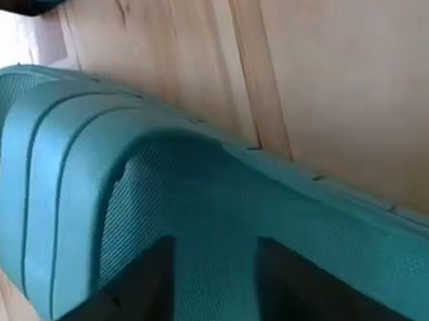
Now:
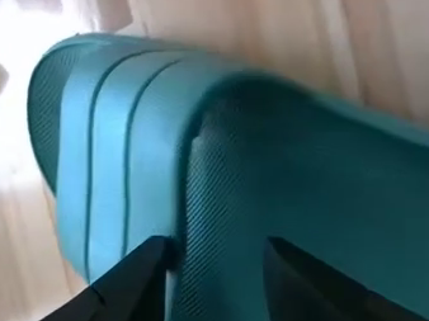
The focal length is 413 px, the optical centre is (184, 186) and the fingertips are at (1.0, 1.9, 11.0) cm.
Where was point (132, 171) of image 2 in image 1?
[62, 203]
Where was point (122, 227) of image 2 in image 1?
[53, 246]
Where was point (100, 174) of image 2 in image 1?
[36, 201]
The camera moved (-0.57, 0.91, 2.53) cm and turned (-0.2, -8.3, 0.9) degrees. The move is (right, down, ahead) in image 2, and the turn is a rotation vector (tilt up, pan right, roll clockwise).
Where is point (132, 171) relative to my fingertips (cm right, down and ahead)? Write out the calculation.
In image 1: (62, 203)
Lens distortion: small
Corrected for the turn = (62, 203) rotated by (0.2, 8.3, -0.9) degrees = (125, 202)
Parallax in y = 202 − 171 = 31 px
Pixels from centre = 202 − 186 = 16 px
Depth = (focal length × move down − pixels from centre × move ahead) / parallax = (413 × 0.91 − 16 × 2.53) / 31 = (375.83 − 40.48) / 31 = 335.35 / 31 = 10.8 cm
Right of the camera = (x − centre x) × depth / focal length = (132 − 184) × 10.8 / 413 = -1.4 cm
Down from the camera = (y − centre y) × depth / focal length = (171 − 186) × 10.8 / 413 = -0.4 cm
Offset = (right, down, depth) − fingertips = (-1.4, -0.4, 10.8) − (1.0, 1.9, 11.0) = (-2.4, -2.3, -0.2) cm
Would the fingertips close on that exact spot? no
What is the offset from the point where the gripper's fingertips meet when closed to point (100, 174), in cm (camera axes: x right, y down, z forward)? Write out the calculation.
In image 1: (36, 201)
Lens distortion: small
Corrected for the turn = (36, 201) rotated by (0.2, 8.3, -0.9) degrees = (101, 201)
Parallax in y = 201 − 174 = 27 px
Pixels from centre = 201 − 186 = 15 px
Depth = (focal length × move down − pixels from centre × move ahead) / parallax = (413 × 0.91 − 15 × 2.53) / 27 = (375.83 − 37.95) / 27 = 337.88 / 27 = 12.5 cm
Right of the camera = (x − centre x) × depth / focal length = (100 − 184) × 12.5 / 413 = -2.5 cm
Down from the camera = (y − centre y) × depth / focal length = (174 − 186) × 12.5 / 413 = -0.4 cm
Offset = (right, down, depth) − fingertips = (-2.5, -0.4, 12.5) − (1.0, 1.9, 11.0) = (-3.5, -2.3, 1.5) cm
Would the fingertips close on that exact spot? no
